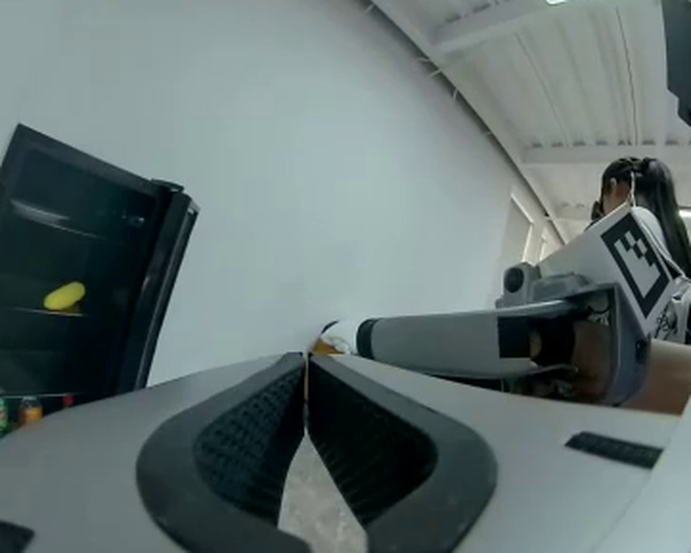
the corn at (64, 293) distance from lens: 0.54 m
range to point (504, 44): 1.65 m
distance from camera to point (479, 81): 2.16 m
